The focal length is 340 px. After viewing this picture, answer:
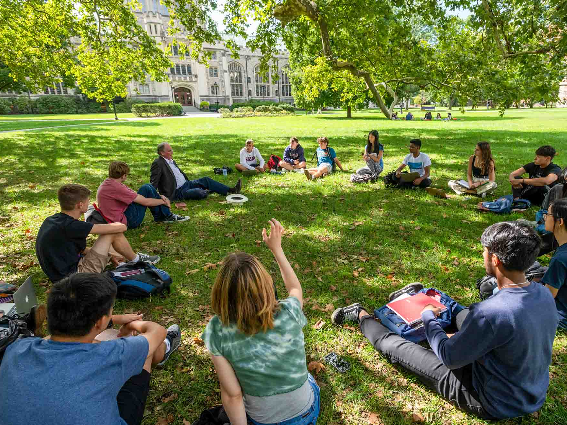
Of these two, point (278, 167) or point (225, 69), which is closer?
point (278, 167)

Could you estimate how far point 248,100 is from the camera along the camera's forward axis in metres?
74.8

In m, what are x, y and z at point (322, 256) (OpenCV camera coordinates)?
(0.65, 0.73, 5.41)

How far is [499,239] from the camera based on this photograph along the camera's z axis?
2.31 m

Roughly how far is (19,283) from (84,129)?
22567 mm

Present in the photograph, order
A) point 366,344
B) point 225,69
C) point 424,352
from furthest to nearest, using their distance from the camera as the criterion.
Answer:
point 225,69, point 366,344, point 424,352

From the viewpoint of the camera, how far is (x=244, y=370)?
222cm

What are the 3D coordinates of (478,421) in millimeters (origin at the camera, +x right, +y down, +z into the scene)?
(1628, 1743, 2601)

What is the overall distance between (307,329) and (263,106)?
148 ft

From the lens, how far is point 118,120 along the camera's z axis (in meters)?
35.5

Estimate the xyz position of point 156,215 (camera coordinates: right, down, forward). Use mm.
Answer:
(-2494, 66, 6960)

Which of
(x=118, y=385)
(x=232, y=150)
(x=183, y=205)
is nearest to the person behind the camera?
(x=118, y=385)

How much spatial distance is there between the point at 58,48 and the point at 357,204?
1388 cm

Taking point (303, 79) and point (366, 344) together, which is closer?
point (366, 344)

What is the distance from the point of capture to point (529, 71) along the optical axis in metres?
8.35

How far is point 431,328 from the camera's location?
2.79m

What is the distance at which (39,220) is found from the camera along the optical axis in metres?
7.42

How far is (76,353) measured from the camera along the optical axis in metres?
1.91

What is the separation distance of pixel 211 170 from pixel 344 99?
15.3m

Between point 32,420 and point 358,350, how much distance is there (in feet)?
8.80

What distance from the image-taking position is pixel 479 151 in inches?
309

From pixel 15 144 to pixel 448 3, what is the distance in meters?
19.0

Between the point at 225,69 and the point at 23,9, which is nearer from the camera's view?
the point at 23,9
